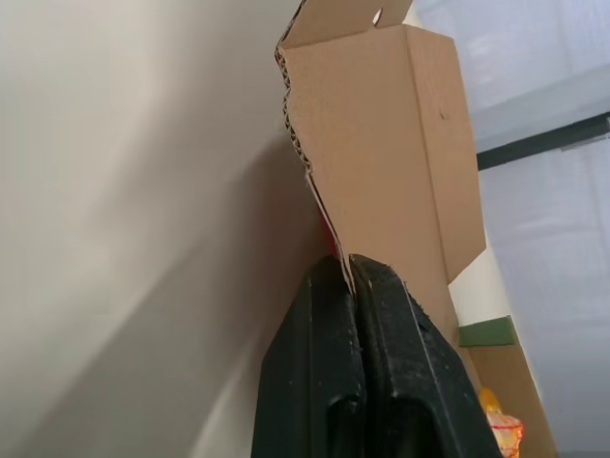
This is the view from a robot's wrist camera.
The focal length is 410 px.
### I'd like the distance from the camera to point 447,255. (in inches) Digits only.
13.0

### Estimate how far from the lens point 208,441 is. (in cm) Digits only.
9.7

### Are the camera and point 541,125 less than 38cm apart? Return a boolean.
False

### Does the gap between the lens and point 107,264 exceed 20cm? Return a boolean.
False

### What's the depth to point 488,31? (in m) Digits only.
0.691

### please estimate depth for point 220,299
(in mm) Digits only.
111

